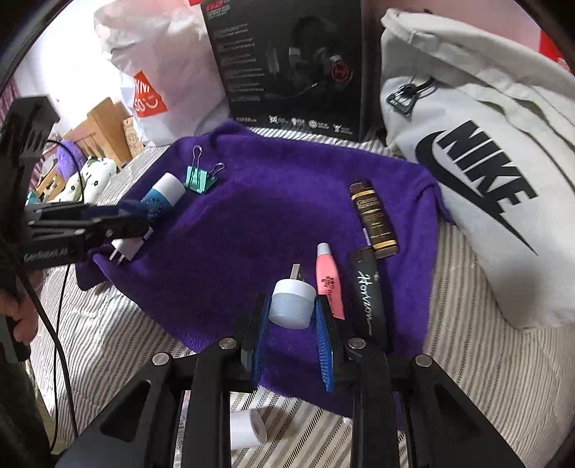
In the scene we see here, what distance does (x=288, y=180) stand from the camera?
0.23m

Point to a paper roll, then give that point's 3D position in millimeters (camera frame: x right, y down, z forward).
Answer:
[248, 428], at (-27, 111, 98)

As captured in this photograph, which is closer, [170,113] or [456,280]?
[456,280]

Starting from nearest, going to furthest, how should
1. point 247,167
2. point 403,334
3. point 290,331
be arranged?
1. point 403,334
2. point 290,331
3. point 247,167

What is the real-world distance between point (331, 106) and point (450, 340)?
28.3cm

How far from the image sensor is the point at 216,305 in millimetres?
167

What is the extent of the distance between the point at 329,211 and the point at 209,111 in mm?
273

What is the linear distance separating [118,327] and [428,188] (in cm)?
33.2

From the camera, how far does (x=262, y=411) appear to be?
12.3 centimetres

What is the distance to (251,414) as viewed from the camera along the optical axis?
0.356 feet

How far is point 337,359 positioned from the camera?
0.226 ft

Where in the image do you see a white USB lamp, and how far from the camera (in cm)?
(292, 301), 11.0 cm

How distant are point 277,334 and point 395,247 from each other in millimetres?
113

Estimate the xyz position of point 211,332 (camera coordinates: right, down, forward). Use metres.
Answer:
(-0.062, 0.068, 0.154)

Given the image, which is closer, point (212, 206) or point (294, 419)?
point (294, 419)

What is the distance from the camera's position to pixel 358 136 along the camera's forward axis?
0.852 ft

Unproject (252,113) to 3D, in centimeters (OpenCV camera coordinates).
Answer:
(-6.2, -20.4, 29.7)

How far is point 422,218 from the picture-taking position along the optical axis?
0.15 metres

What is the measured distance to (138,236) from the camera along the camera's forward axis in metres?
0.15
